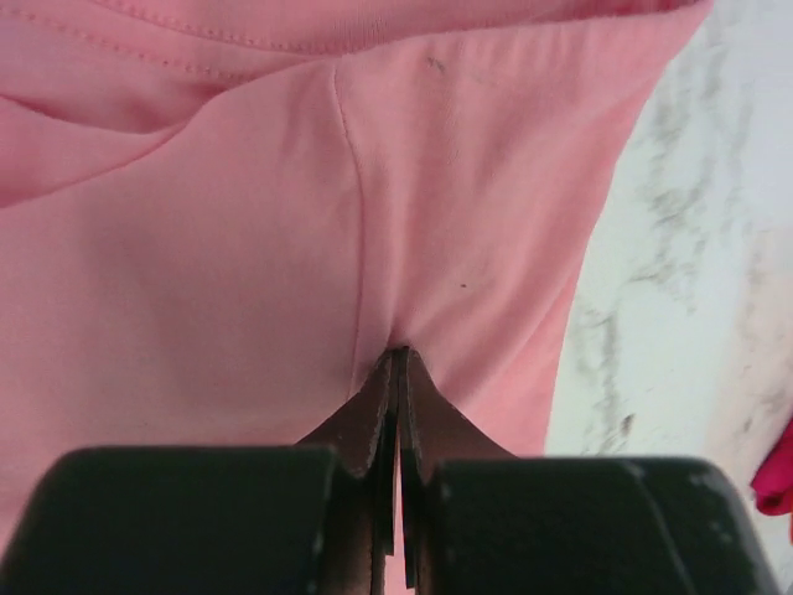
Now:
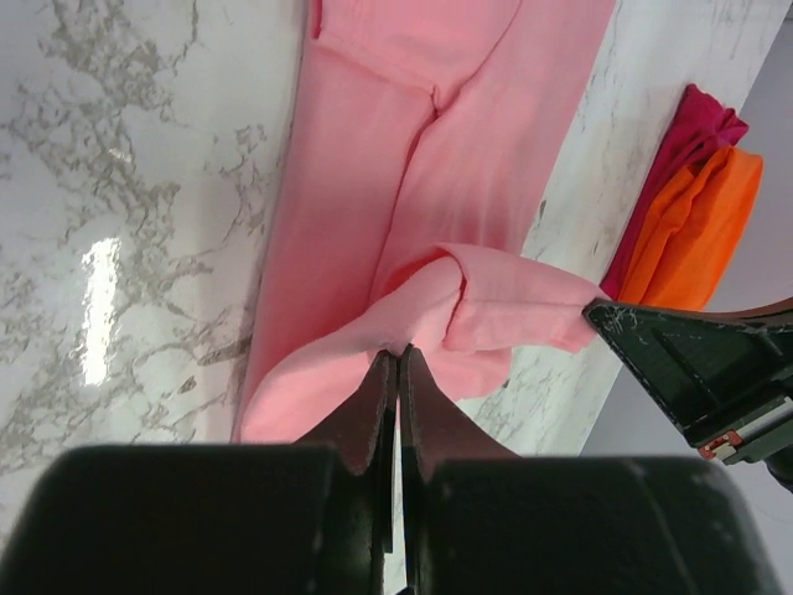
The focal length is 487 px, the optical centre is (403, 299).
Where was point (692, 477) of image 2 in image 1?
on the gripper
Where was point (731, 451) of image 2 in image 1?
out of view
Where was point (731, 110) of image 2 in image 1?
out of view
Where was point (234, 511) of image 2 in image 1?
on the gripper
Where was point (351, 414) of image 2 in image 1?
on the gripper
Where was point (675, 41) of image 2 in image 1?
out of view
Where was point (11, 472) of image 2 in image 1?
out of view
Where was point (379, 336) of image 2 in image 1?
moved
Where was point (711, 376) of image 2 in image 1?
out of view
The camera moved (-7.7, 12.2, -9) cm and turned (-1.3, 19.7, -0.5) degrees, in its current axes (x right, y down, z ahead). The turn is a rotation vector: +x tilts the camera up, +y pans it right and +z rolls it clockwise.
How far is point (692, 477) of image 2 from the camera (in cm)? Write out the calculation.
Same point in image 1: it moves with the camera, so can't triangulate
Depth ≈ 3.2 cm
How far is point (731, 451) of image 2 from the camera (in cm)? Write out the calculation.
Same point in image 1: out of view, so can't triangulate
Depth ≈ 24.4 cm
